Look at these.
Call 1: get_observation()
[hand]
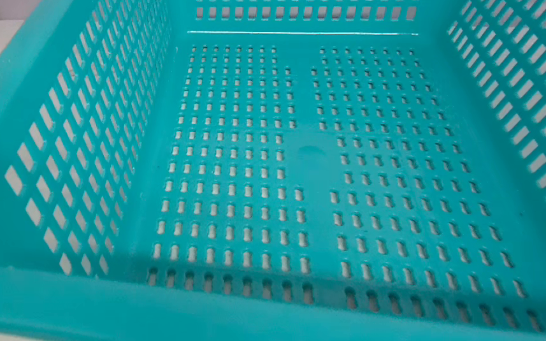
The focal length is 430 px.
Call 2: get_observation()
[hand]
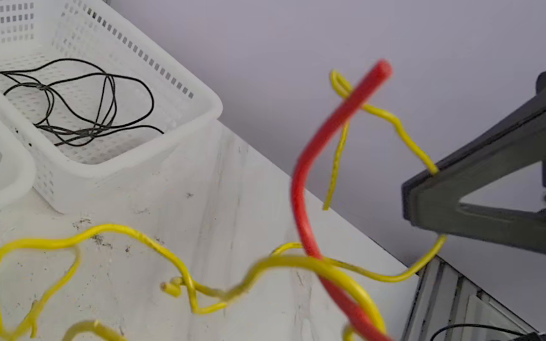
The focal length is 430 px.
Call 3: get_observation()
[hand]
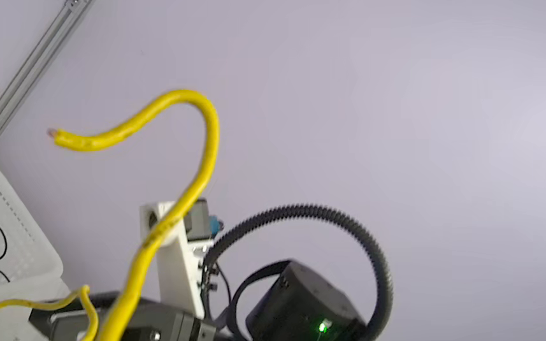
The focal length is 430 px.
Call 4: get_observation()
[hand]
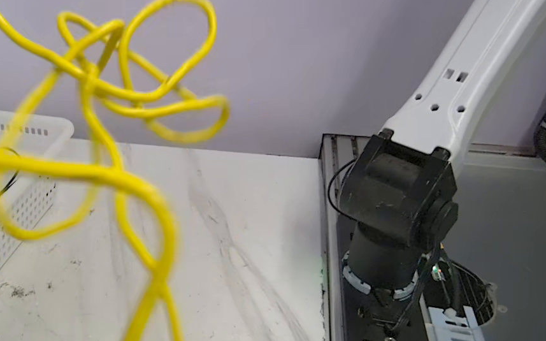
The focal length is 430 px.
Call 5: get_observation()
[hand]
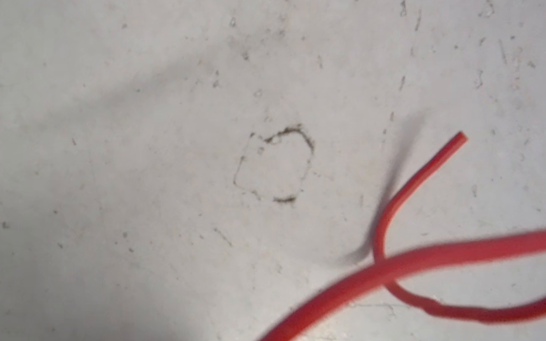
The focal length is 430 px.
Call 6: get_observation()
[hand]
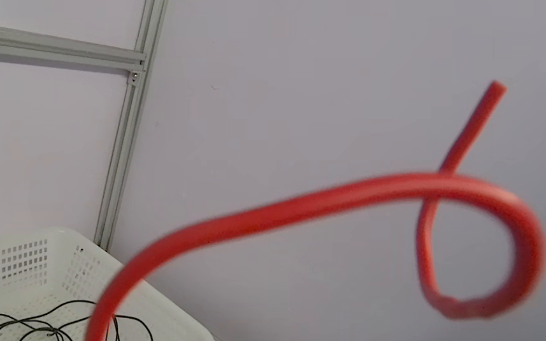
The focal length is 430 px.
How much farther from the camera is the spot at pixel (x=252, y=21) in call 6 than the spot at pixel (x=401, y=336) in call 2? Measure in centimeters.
17.4 cm.
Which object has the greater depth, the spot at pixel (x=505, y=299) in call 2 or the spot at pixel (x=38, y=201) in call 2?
The spot at pixel (x=505, y=299) in call 2.
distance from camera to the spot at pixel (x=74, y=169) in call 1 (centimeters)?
16.0 cm.
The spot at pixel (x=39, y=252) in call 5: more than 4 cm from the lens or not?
Yes.
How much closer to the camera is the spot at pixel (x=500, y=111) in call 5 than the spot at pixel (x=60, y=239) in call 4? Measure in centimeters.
33.6 cm.
